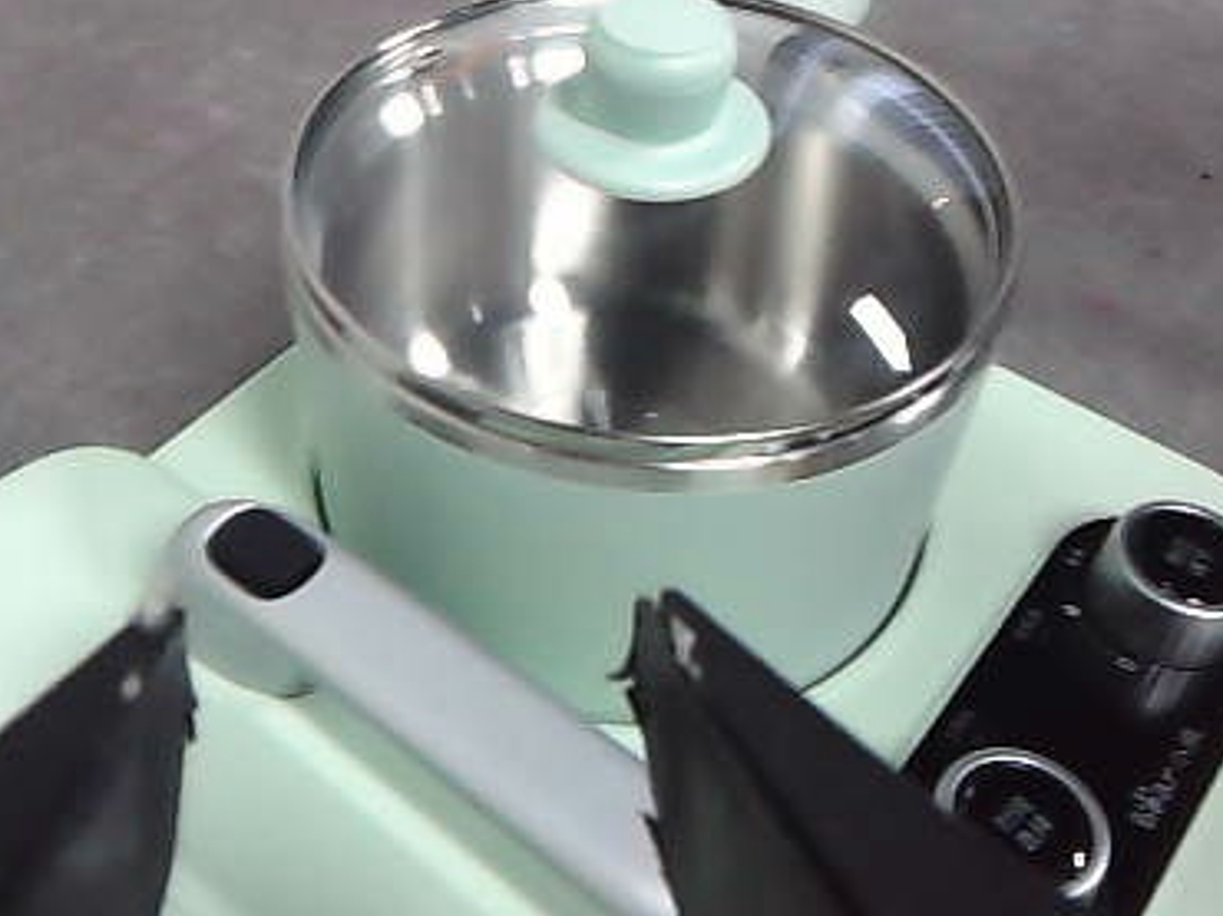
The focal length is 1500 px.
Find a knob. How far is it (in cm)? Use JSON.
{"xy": [1175, 573], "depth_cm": 33.8}
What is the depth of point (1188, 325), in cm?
49.9
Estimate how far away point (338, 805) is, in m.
0.281
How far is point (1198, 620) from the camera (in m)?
0.330
